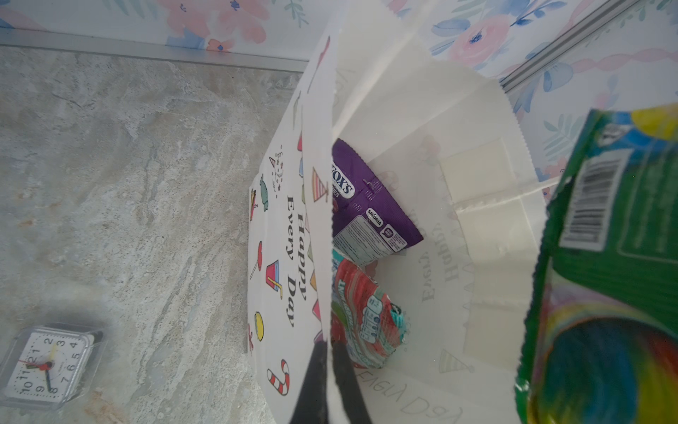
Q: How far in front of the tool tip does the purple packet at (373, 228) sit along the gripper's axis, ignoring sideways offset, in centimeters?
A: 16.0
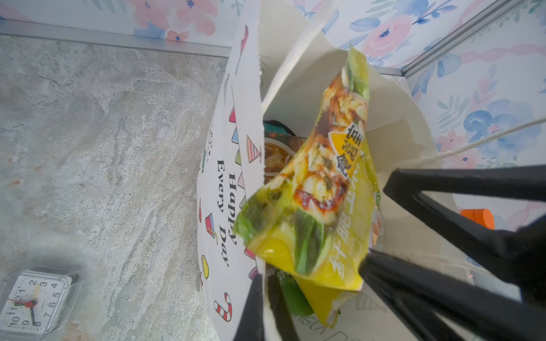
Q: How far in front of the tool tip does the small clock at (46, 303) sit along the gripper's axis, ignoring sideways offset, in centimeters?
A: 7.1
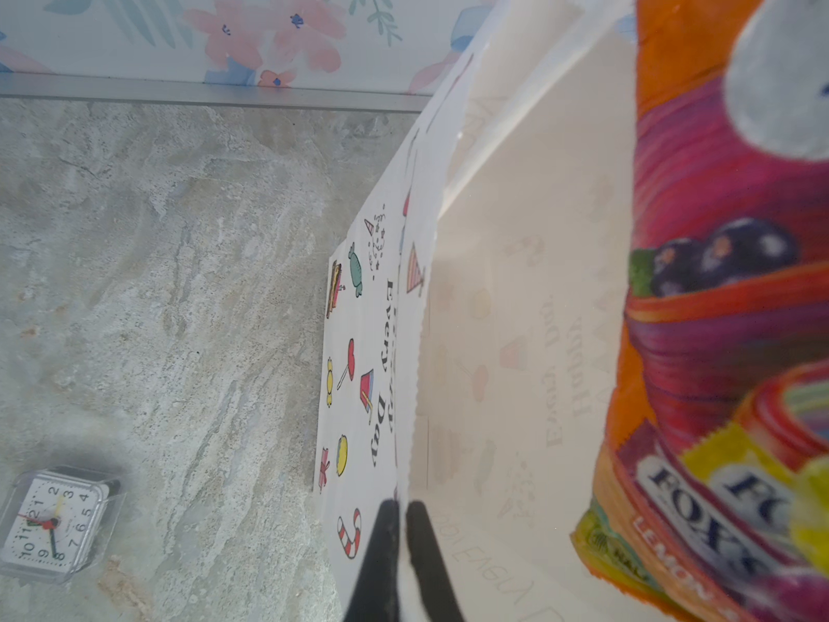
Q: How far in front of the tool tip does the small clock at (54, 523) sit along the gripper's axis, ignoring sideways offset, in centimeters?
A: 9.8
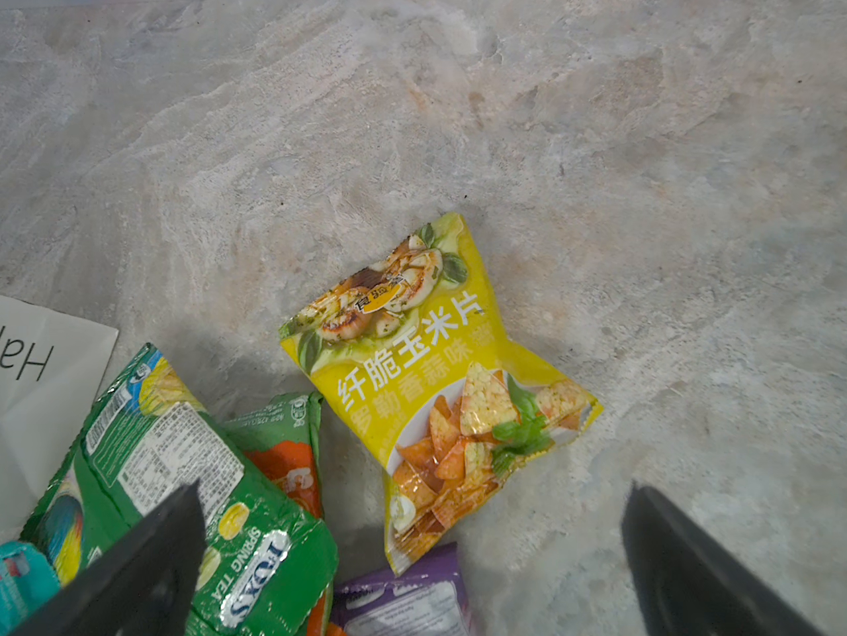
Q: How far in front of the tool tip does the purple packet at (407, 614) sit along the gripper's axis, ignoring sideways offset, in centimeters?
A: 5.6
